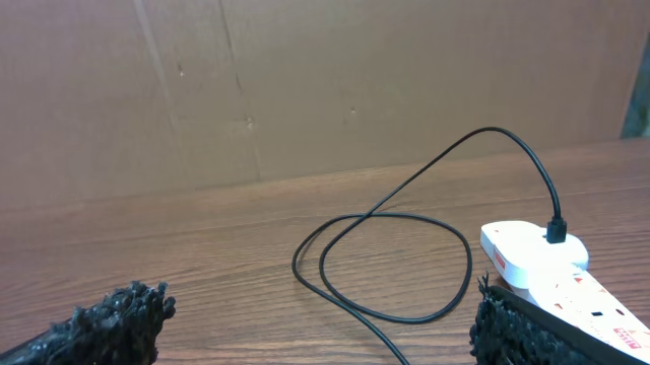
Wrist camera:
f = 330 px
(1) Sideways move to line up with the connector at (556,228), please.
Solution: 202 millimeters right
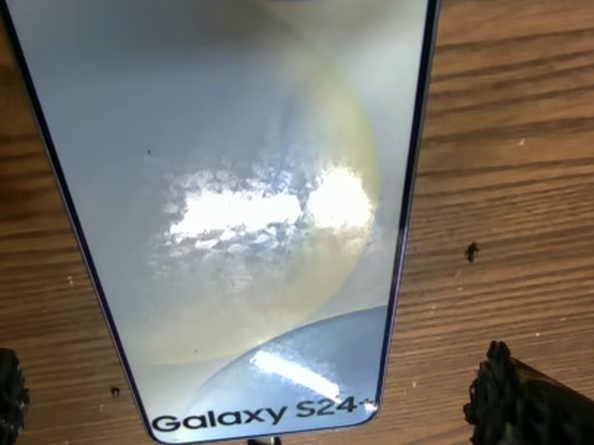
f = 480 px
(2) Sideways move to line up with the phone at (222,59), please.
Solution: 5 millimeters left
